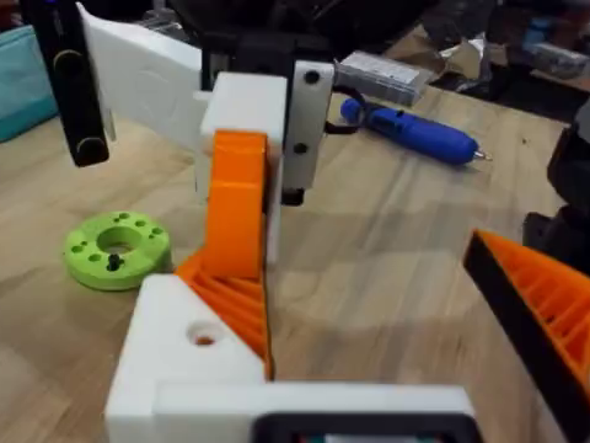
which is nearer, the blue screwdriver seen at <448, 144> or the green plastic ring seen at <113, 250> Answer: the green plastic ring
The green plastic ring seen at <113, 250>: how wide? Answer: 8.6 centimeters
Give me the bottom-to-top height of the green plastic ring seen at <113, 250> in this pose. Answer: 2.6 centimeters
